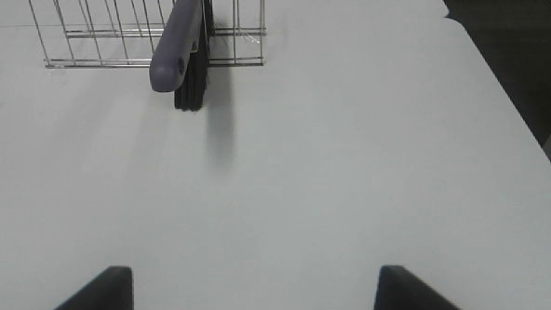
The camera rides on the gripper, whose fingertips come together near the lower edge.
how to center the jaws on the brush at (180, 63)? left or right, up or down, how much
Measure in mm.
59 millimetres left; 19 millimetres up
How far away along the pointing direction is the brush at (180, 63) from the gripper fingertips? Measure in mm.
around 323 millimetres
